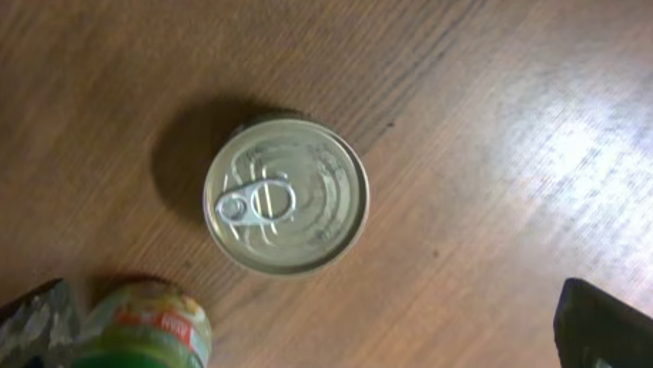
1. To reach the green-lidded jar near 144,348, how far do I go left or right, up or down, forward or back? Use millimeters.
76 mm left, then 95 mm down, then 69 mm forward.
